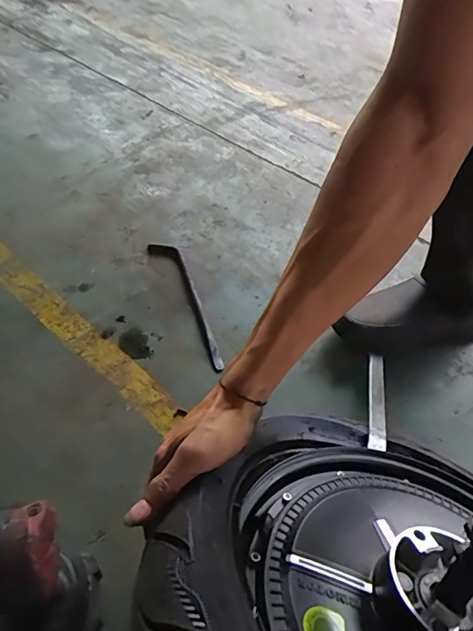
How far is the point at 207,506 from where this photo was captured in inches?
12.47

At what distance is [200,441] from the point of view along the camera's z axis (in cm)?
33.1

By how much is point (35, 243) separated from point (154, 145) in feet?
1.27

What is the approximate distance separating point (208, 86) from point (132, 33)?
452 millimetres

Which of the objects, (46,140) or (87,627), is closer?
(87,627)

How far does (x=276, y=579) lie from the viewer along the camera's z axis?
1.030 ft

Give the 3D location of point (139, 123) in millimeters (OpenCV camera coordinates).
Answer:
(-231, -459, 1055)

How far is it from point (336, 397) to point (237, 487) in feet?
1.02

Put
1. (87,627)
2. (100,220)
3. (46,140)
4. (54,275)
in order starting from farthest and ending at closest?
(46,140) → (100,220) → (54,275) → (87,627)

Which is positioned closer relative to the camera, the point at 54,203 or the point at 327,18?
the point at 54,203

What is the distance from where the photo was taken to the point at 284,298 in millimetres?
342

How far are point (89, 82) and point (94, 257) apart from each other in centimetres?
69.9

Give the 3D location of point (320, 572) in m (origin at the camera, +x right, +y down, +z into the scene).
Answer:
(0.062, 0.189, 0.325)

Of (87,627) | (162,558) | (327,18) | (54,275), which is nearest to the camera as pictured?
(162,558)

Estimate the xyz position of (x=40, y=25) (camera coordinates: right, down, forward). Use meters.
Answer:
(-0.628, -0.929, 1.412)

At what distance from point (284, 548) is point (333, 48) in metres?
1.56

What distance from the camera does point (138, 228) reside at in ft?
2.66

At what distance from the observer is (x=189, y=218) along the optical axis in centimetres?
84.1

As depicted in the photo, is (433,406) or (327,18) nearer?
(433,406)

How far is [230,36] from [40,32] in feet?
2.02

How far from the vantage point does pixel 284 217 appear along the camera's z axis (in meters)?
0.86

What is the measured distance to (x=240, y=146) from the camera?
40.52 inches

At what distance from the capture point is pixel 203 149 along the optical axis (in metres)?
1.00
